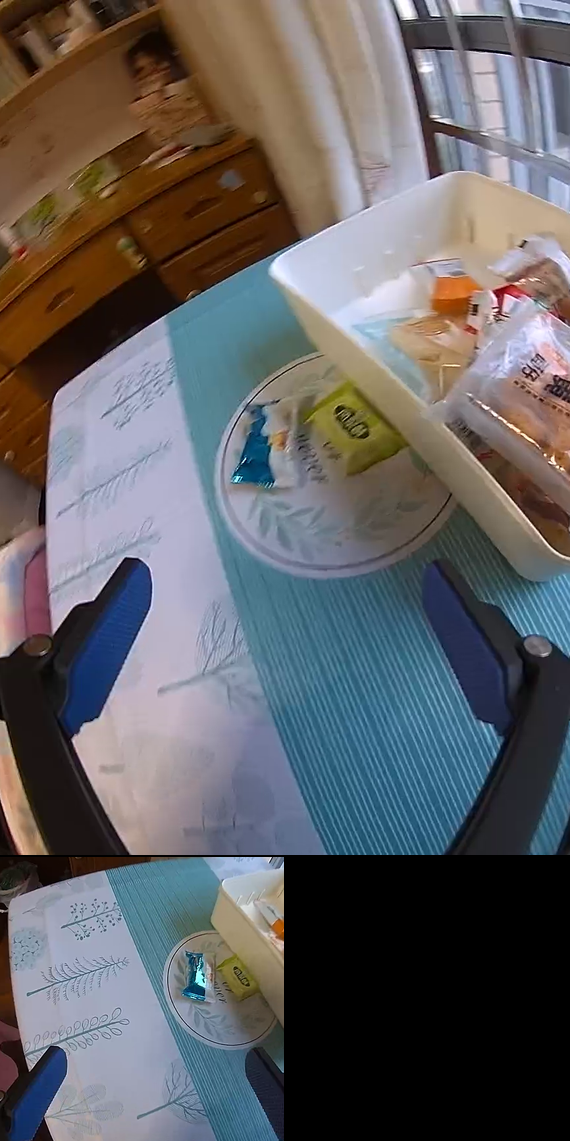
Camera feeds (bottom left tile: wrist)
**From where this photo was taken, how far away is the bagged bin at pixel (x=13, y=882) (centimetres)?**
Around 96.6 cm

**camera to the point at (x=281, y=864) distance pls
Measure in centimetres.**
Around 54.4 cm

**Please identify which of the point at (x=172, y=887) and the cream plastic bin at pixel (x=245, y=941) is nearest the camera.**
The cream plastic bin at pixel (x=245, y=941)

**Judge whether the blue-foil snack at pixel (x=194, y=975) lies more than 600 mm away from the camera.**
Nope

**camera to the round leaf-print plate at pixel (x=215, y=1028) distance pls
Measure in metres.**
Around 0.324 m

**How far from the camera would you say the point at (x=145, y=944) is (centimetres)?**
Around 36.4 cm

